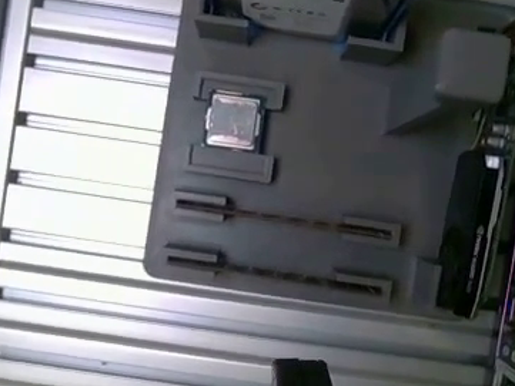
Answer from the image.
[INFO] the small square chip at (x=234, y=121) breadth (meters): 0.035
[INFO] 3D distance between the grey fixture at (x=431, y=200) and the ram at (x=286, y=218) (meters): 0.096
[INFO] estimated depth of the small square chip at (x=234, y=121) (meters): 0.357
